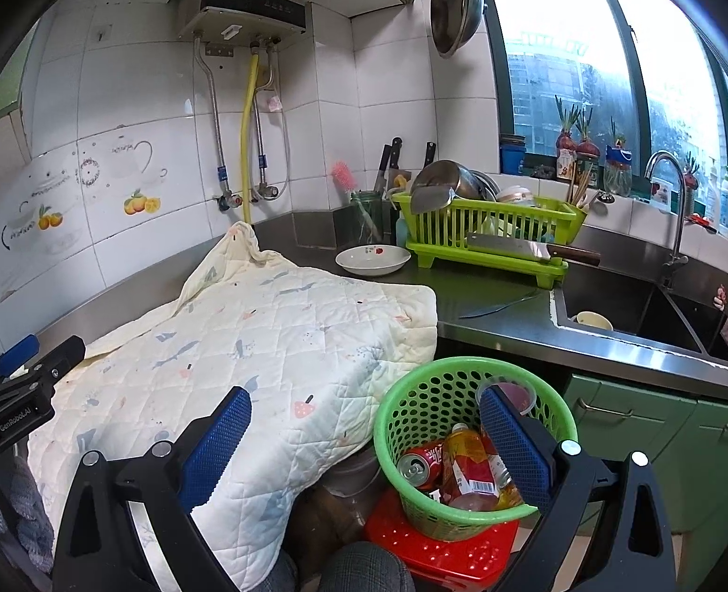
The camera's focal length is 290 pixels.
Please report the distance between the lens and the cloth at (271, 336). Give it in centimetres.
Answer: about 45.8 cm
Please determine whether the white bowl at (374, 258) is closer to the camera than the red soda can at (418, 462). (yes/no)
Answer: no
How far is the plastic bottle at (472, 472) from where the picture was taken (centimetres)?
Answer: about 30.1 cm
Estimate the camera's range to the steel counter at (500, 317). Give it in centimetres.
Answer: about 47.5 cm
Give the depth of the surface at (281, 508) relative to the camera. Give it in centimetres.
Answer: about 26.3 cm
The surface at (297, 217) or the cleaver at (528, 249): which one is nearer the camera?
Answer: the cleaver at (528, 249)
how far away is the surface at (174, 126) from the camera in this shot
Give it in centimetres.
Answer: about 51.4 cm
